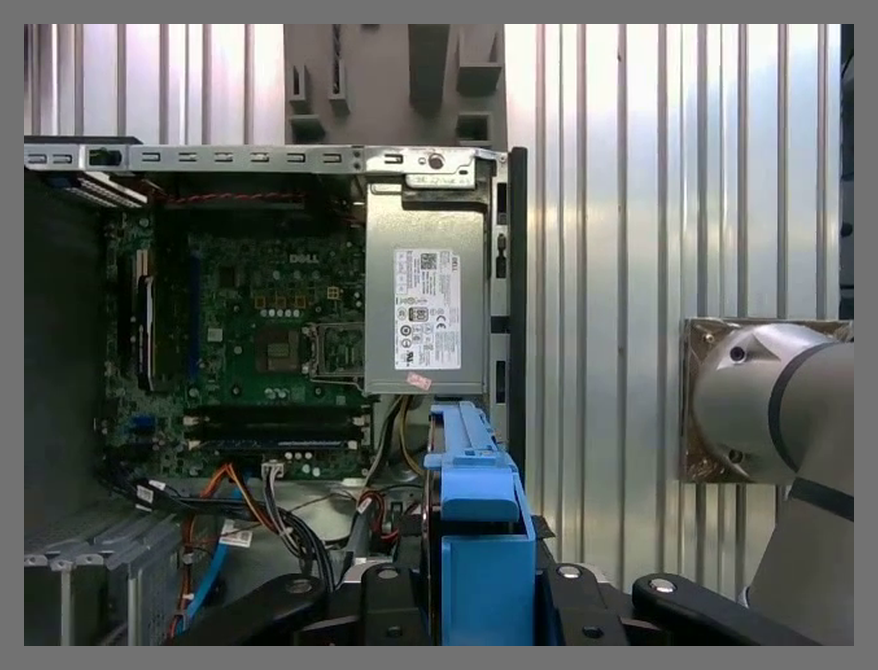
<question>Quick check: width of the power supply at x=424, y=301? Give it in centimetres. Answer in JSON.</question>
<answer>{"estimate_cm": 7.7}</answer>
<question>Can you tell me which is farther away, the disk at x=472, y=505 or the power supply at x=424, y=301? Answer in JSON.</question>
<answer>{"estimate": "power supply"}</answer>
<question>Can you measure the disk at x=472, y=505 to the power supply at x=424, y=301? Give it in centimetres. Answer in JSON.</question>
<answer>{"estimate_cm": 22.2}</answer>
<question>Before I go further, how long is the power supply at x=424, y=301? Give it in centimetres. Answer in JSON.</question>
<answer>{"estimate_cm": 11.7}</answer>
